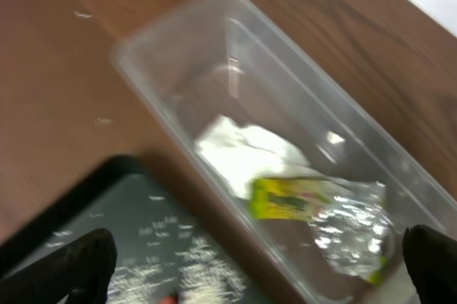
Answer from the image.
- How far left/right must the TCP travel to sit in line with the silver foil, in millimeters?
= right 91
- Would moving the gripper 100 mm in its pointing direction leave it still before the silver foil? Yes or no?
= Yes.
